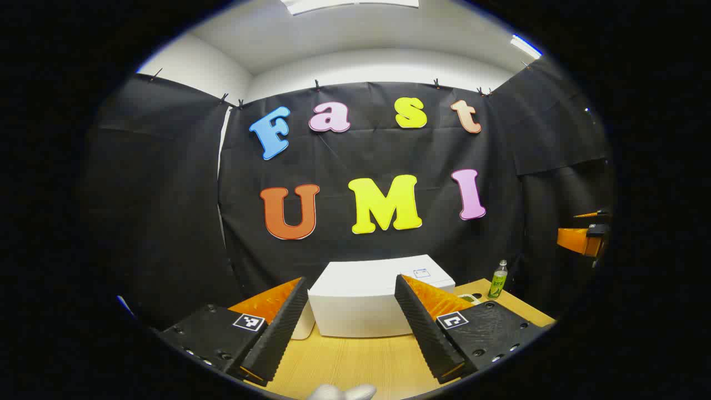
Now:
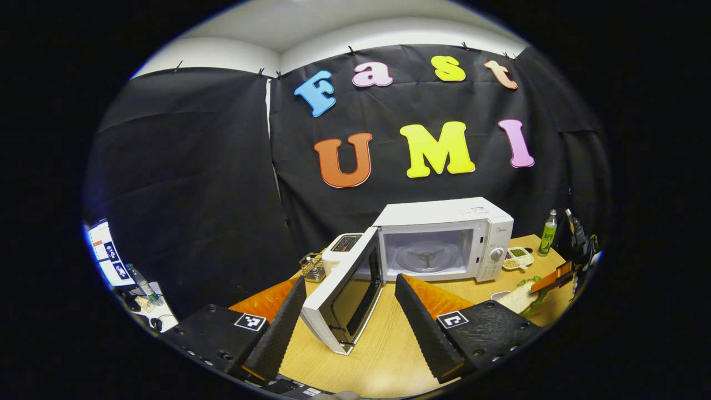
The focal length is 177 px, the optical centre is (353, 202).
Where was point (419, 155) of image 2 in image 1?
[365, 211]
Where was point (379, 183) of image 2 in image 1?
[324, 237]
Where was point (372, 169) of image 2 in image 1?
[317, 223]
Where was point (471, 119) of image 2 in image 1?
[424, 170]
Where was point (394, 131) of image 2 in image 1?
[342, 184]
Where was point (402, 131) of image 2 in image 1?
[350, 185]
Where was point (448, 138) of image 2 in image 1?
[397, 193]
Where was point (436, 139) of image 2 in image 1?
[385, 194]
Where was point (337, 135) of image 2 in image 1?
[285, 183]
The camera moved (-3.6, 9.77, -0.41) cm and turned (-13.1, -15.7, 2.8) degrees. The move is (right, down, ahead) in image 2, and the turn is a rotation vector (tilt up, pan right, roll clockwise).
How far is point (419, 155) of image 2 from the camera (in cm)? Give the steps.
In image 1: (365, 211)
Lens distortion: too large to triangulate
Depth by eye ≈ 76.0 cm
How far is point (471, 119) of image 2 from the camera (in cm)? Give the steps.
In image 1: (424, 170)
Lens distortion: too large to triangulate
Depth by eye ≈ 64.2 cm
